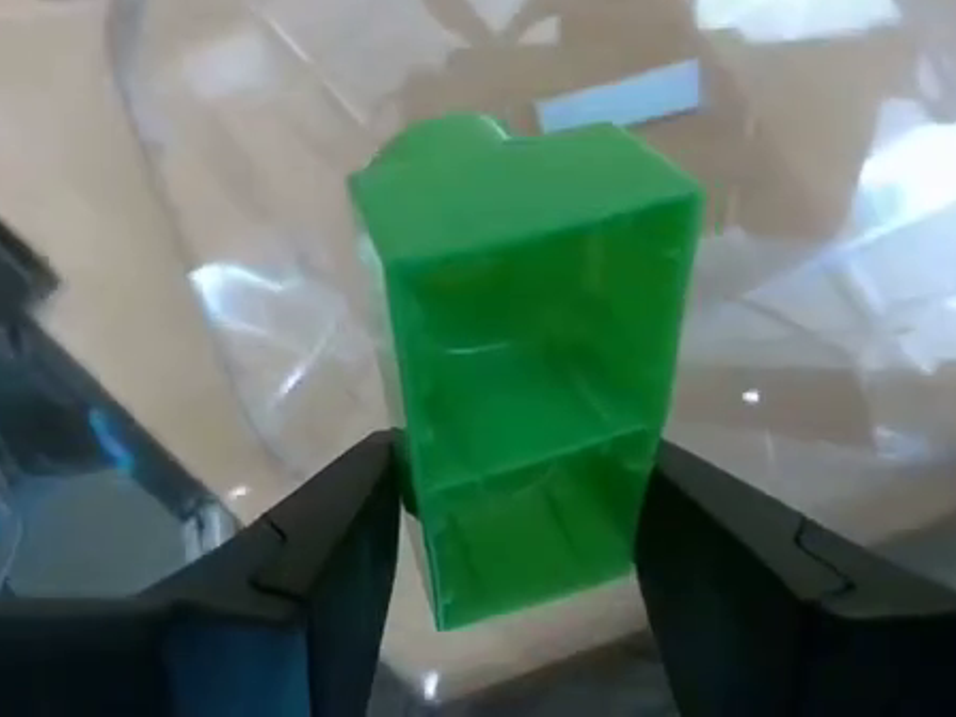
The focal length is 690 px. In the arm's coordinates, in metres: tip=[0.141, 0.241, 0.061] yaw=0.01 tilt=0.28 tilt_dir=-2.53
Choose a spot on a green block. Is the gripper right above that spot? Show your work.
Green block: pixel (534, 229)
Spot straight below the gripper: (515, 452)
Error right in the image ~ 0.002 m
Error up in the image ~ 0.046 m
Image right, in the arm's axes = (cos(yaw), sin(yaw)) = (cos(0.01), sin(0.01)) = (1.000, 0.010)
Image up, in the arm's axes = (-sin(yaw), cos(yaw)) = (-0.010, 1.000)
Move = error right * image right + error up * image up = 0.002 * (1.000, 0.010) + 0.046 * (-0.010, 1.000) = (0.002, 0.046) m
Target = tip + move = (0.141, 0.241) + (0.002, 0.046) = (0.143, 0.287) m
Length of the move = sqrt(0.002**2 + 0.046**2) = 0.046 m
Lined up (within 0.02 m)? 0.046 >= 0.02, so no
